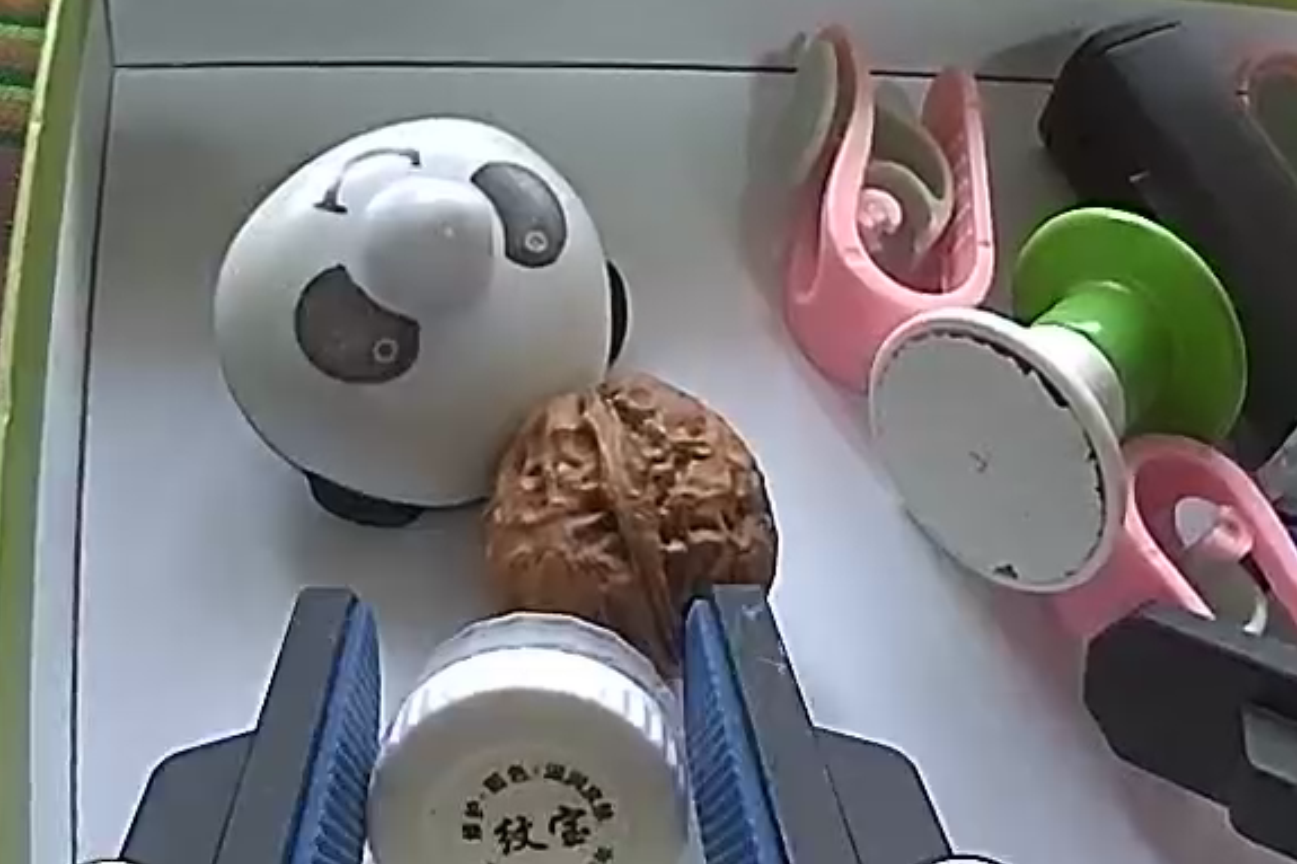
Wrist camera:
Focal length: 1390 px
Which is horizontally closer to the left edge of the image, the panda toy or the walnut?
Answer:
the panda toy
To move the view from the walnut over to the panda toy, should the frame pan left or right?
Answer:
left
If a horizontal line swept up the image from its bottom edge, which would it touch first, the panda toy or the walnut?
Answer:
the walnut
